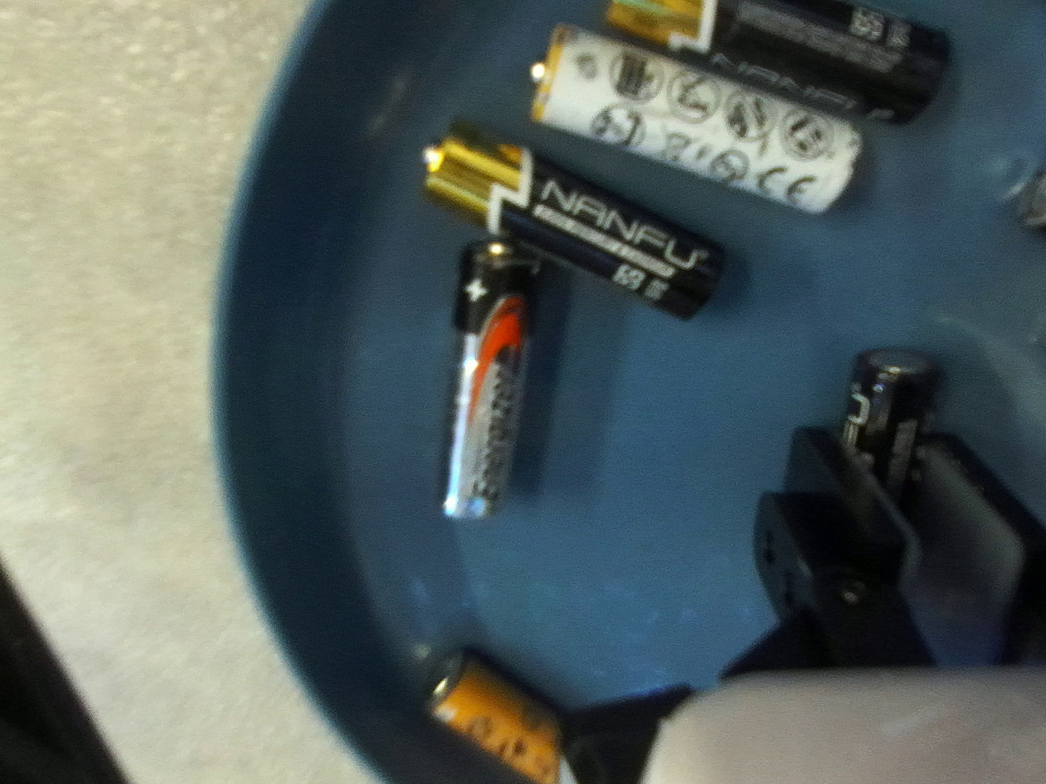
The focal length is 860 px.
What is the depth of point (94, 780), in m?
0.216
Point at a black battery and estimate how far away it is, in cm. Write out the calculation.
Pixel: (896, 390)
Edge pixels: (847, 407), (922, 428)
Size in pixels = sqrt((922 - 847)**2 + (428 - 407)**2) = 78 px
Real size ~ 1.3 cm
Distance = focal length * real size / size in pixels = 860 * 1.3 / 78 = 14.3 cm
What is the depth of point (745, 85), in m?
0.127
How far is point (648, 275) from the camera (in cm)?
13.7
